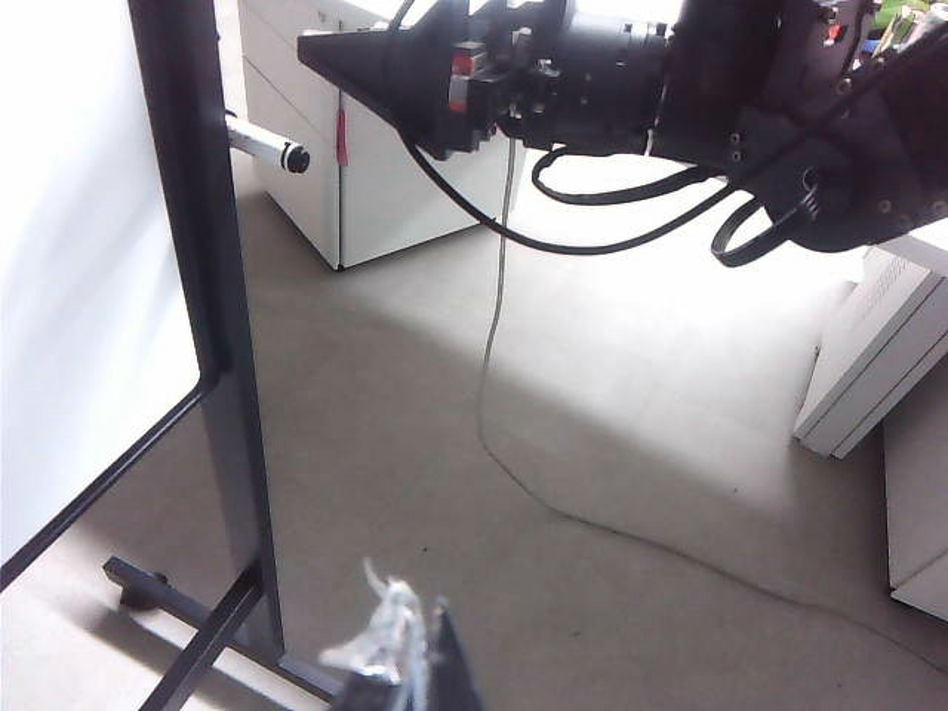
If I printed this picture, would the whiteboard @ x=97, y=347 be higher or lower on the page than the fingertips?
The whiteboard @ x=97, y=347 is higher in the picture.
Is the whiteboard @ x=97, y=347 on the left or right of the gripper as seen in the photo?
Relative to the end effector, the whiteboard @ x=97, y=347 falls on the left.
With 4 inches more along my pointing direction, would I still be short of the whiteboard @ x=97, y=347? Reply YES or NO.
YES
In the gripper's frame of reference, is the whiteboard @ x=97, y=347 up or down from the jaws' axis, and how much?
The up/down offset of the whiteboard @ x=97, y=347 from the tool axis, in the gripper's own frame, is 3.7 inches down.
